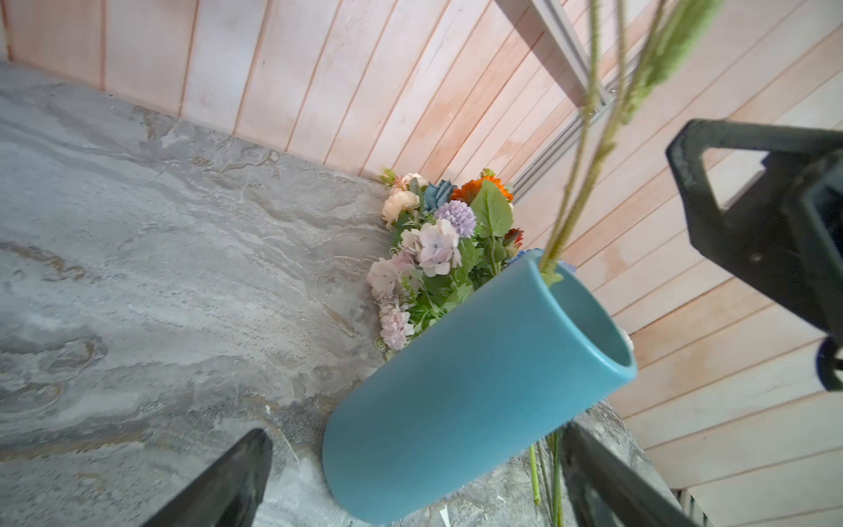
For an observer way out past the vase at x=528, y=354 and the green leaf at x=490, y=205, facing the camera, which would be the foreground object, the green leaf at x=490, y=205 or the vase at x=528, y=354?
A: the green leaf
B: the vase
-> A
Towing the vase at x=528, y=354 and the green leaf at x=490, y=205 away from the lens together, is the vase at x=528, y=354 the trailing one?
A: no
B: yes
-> B
